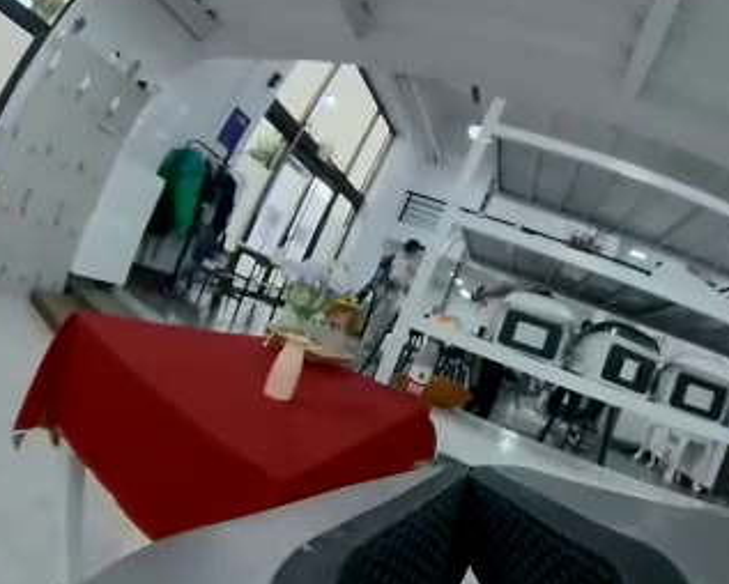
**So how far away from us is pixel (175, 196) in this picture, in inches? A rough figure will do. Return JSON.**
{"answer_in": 132}

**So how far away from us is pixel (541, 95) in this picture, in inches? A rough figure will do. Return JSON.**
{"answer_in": 69}

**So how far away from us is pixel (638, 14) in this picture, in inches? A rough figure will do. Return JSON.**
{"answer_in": 45}

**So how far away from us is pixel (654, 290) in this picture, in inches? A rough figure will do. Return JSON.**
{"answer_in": 36}

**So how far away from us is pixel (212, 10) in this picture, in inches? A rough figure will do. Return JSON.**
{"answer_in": 111}

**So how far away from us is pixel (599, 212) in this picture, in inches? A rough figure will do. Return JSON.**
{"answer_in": 57}

